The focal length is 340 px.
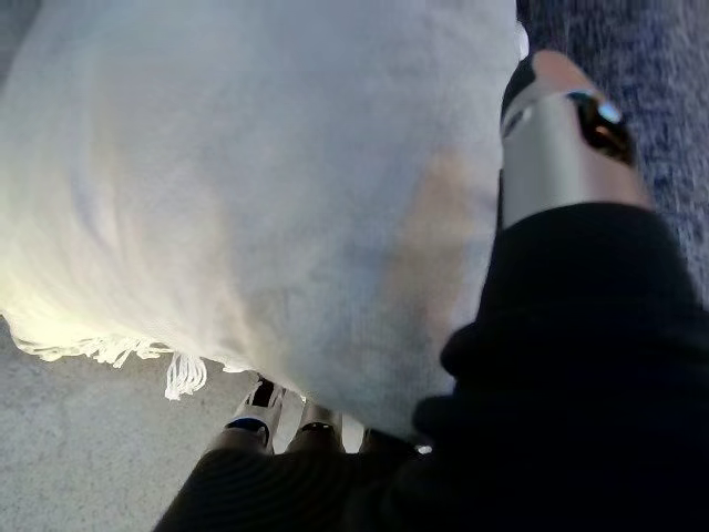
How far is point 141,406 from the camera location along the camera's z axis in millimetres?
315

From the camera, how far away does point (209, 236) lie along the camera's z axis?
10.5cm

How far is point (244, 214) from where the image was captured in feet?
0.326

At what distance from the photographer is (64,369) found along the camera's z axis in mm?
284

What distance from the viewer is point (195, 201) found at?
0.106 meters

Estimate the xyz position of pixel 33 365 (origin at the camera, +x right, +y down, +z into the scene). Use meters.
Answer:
(-0.255, 0.074, 0.273)

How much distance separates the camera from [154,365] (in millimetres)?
322

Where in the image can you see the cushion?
(245, 166)

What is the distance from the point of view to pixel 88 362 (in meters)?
0.293

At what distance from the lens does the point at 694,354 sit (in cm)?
3.9

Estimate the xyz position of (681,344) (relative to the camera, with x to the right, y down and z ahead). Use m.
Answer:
(0.038, 0.008, 0.039)
